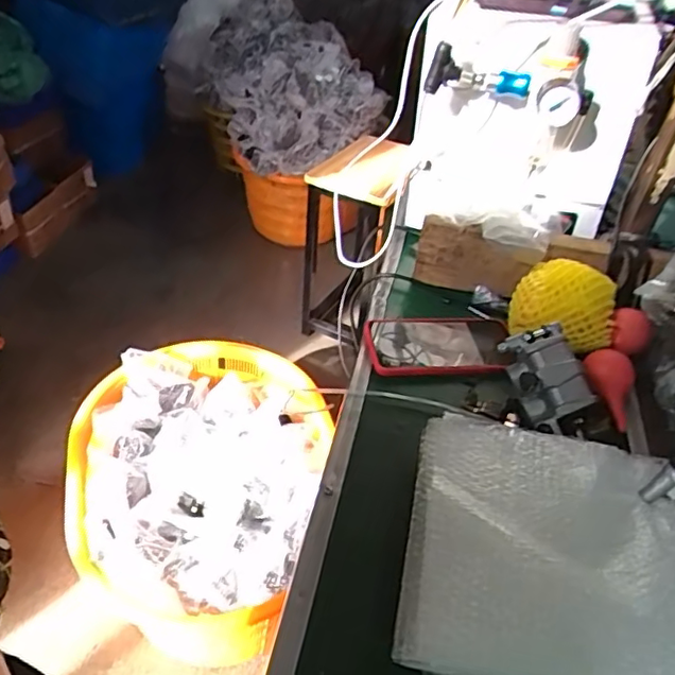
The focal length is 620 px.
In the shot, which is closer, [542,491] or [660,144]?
[542,491]

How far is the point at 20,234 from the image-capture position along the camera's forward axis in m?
1.896

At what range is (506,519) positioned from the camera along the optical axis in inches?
17.63

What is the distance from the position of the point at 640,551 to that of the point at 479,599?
129mm

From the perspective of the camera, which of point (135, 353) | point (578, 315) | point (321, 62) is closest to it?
point (578, 315)

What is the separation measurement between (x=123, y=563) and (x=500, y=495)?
2.220 ft

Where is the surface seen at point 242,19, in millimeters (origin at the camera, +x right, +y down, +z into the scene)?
(-352, -1179, 2286)

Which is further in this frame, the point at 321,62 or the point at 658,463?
the point at 321,62

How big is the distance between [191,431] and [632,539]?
35.36 inches

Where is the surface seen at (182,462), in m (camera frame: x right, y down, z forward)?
(-0.286, 0.229, 1.134)

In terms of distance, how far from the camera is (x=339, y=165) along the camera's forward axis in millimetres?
1514

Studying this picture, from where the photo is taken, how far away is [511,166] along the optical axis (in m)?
0.717

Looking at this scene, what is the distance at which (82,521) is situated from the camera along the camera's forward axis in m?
0.982

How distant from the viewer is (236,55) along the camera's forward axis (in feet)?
7.618

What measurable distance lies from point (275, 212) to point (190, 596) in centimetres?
142.9

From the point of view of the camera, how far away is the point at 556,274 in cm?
64.3

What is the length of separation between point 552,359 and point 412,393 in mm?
136

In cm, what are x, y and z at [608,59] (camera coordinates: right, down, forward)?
(30.1, -30.8, 68.5)

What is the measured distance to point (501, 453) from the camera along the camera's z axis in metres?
0.502

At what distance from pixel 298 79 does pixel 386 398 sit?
158.6 centimetres

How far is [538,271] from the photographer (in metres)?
0.664

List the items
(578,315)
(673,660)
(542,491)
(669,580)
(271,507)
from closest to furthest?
1. (673,660)
2. (669,580)
3. (542,491)
4. (578,315)
5. (271,507)

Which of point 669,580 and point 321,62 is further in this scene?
point 321,62
